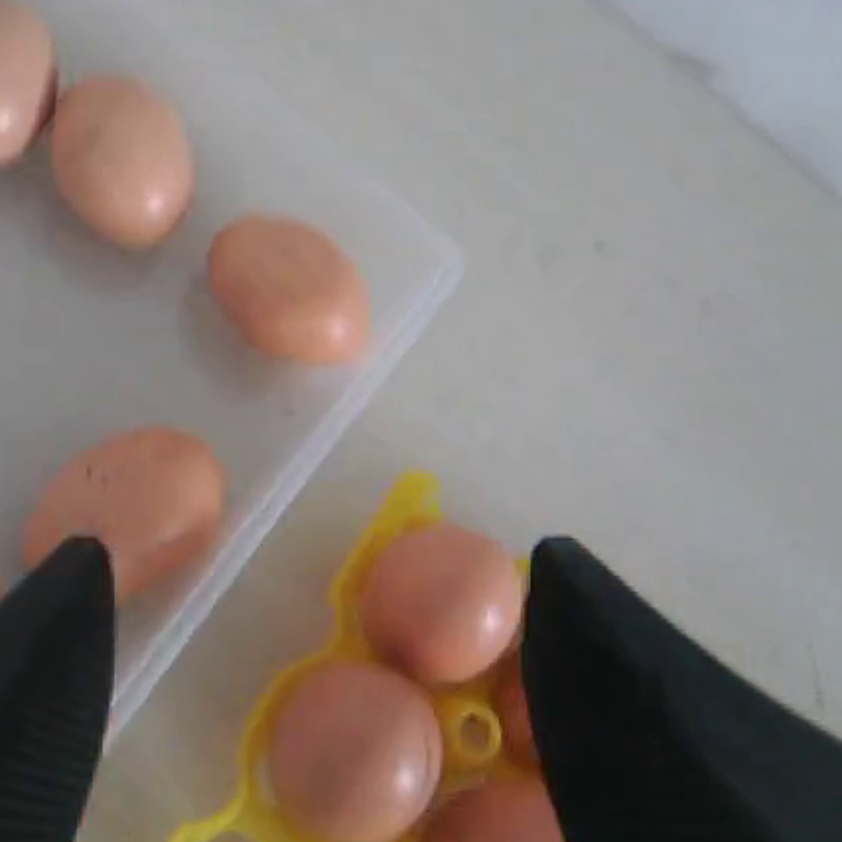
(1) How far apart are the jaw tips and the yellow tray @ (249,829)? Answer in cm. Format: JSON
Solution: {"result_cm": 16.4}
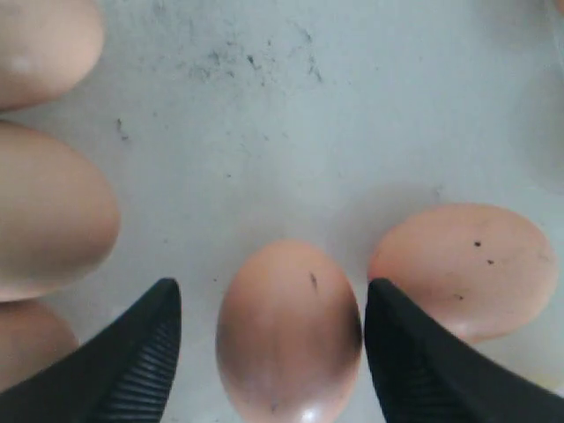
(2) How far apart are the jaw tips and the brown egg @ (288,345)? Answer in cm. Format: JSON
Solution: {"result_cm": 1.7}
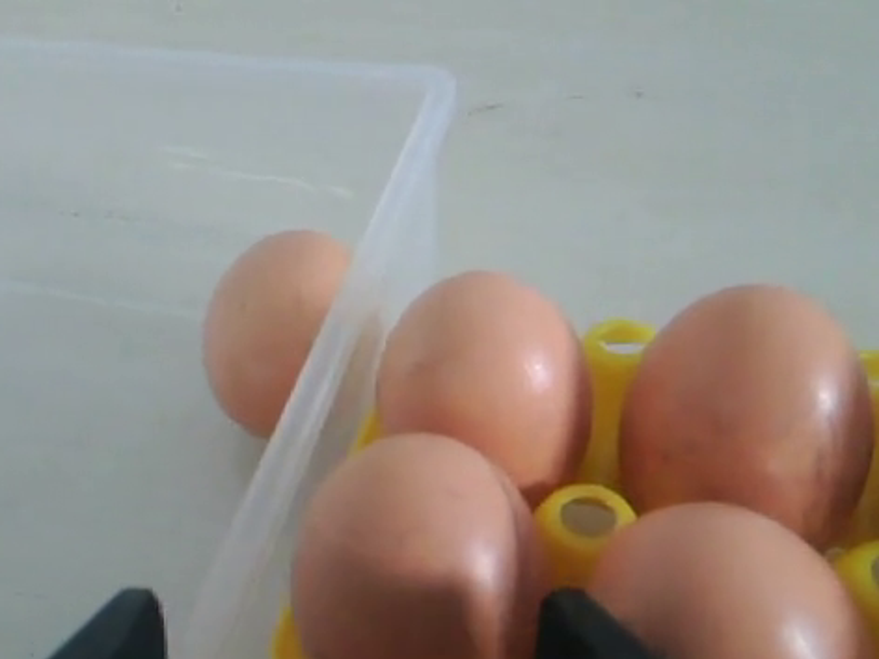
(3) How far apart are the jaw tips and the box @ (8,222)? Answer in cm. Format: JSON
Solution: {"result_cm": 25.3}
